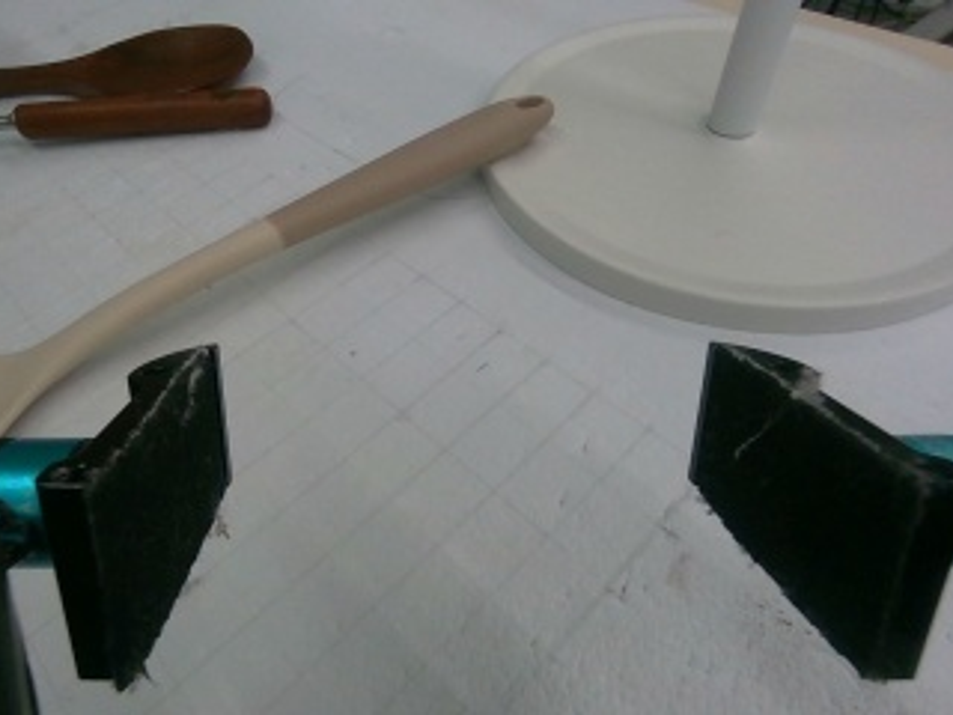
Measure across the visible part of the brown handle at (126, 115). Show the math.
Physical size: about 12.4 cm
Edge pixels: (16, 124), (269, 105)
Size in the image = sqrt((269 - 16)^2 + (124 - 105)^2) = 254 px
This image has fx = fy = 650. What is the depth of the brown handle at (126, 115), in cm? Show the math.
Distance from the camera = focal length * physical size / size in the image = 650 * 12.4 / 254 = 31.7 cm
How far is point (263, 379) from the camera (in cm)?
22.0
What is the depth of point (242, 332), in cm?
23.5
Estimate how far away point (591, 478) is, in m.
0.19
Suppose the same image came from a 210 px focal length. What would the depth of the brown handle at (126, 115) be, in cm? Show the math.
Distance from the camera = focal length * physical size / size in the image = 210 * 12.4 / 254 = 10.3 cm
